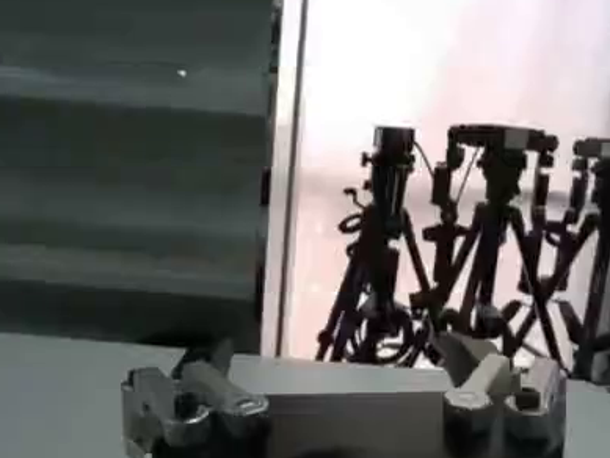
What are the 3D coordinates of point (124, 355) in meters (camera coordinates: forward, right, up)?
(0.544, -0.187, -0.131)

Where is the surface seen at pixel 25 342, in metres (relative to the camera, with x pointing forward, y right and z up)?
(0.559, -0.296, -0.121)

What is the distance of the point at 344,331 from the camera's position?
1.13 m

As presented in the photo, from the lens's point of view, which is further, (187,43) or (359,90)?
(359,90)

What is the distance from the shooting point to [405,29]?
58.90 inches

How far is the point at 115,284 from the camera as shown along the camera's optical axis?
105.9cm

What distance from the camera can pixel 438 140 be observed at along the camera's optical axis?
1.55m

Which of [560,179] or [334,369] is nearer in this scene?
[334,369]

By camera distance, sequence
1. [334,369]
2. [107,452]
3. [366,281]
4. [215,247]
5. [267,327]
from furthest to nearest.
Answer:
[215,247] > [366,281] > [267,327] > [334,369] > [107,452]

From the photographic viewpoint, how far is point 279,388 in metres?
0.50

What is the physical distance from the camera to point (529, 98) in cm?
153.1

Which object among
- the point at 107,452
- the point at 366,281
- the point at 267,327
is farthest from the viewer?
the point at 366,281

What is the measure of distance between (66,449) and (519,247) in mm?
1062

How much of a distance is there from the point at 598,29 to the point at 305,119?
905 millimetres

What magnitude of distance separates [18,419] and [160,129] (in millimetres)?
1047

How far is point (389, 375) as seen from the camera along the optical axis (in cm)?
54.0

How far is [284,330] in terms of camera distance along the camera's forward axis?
5.063ft

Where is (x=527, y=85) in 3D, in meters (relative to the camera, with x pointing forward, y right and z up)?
(1.525, 0.665, 0.427)

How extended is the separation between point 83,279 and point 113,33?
2.226 ft

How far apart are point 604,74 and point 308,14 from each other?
89.9cm

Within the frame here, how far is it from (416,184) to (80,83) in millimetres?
926

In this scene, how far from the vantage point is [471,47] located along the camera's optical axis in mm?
1508

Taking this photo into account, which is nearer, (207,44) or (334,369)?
(334,369)
